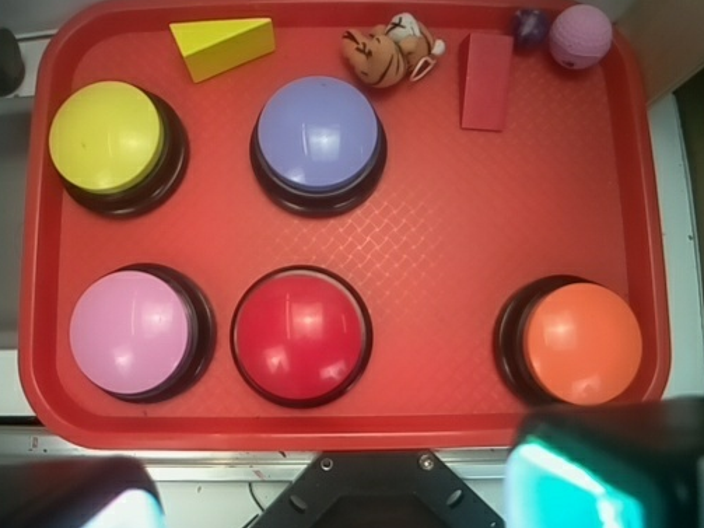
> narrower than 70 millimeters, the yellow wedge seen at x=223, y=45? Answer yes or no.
Yes
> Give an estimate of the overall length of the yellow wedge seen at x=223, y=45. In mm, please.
60
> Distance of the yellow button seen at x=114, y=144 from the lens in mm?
271
